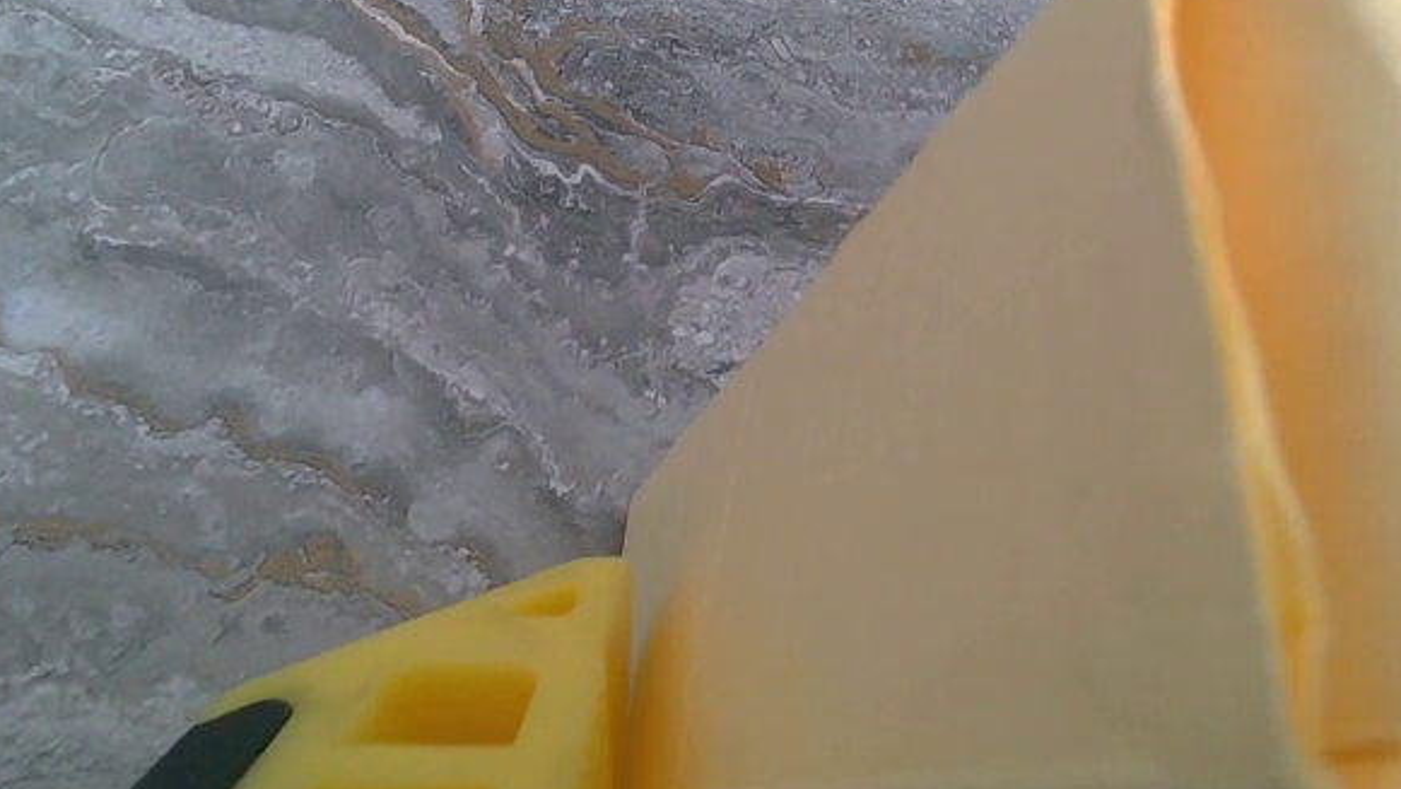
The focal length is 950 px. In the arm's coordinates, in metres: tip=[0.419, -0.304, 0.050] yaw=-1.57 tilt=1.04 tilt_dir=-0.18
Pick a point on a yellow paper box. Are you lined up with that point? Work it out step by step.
Yellow paper box: pixel (1050, 532)
Where the gripper would land if lowered straight down: (693, 611)
Offset right in the image ≈ 0.004 m
Offset up in the image ≈ -0.007 m, after correcting for the viewing angle (in raw pixels, the point is above the landing spot)
Image right, in the arm's axes = (cos(yaw), sin(yaw)) = (cos(-1.57), sin(-1.57)) = (0.001, -1.000)
Image up, in the arm's axes = (-sin(yaw), cos(yaw)) = (1.000, 0.001)
Move = offset right × image right + offset up × image up = 0.004 × (0.001, -1.000) + (-0.007) × (1.000, 0.001) = (-0.007, -0.004) m
New position = tip + move = (0.419, -0.304) + (-0.007, -0.004) = (0.412, -0.308) m
Distance to move = √((-0.007)² + (-0.004)²) = 0.008 m
Lined up (within 0.02 m)? 0.008 < 0.02, so yes
